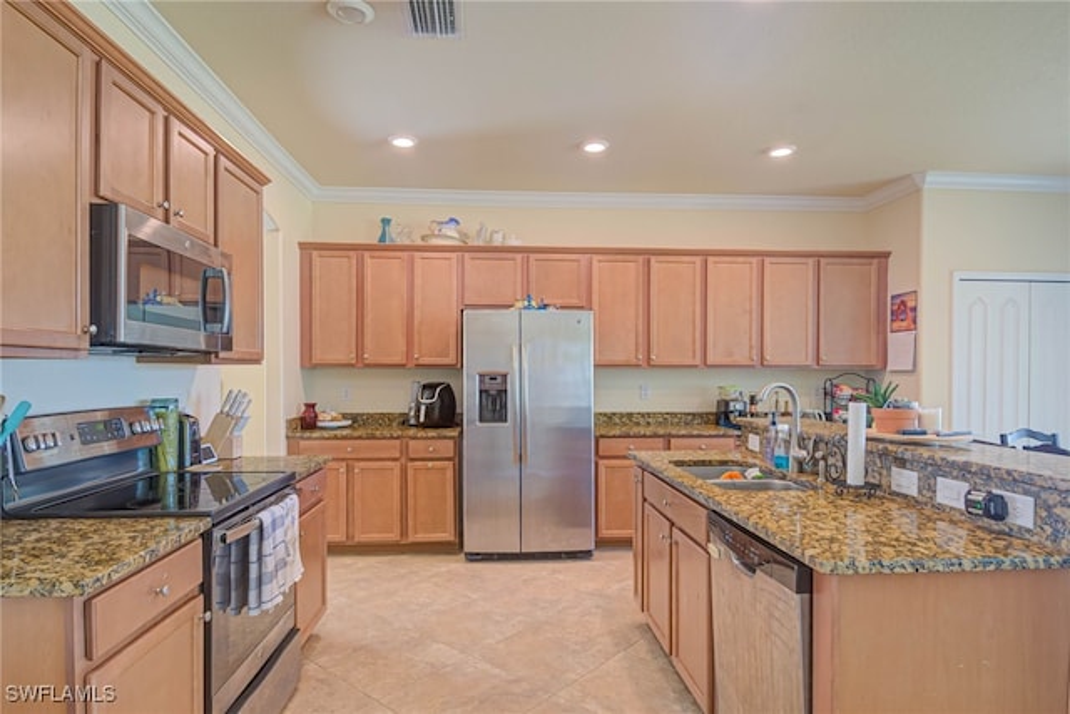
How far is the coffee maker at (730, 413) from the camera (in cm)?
434.4
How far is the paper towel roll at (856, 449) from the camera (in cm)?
190.0
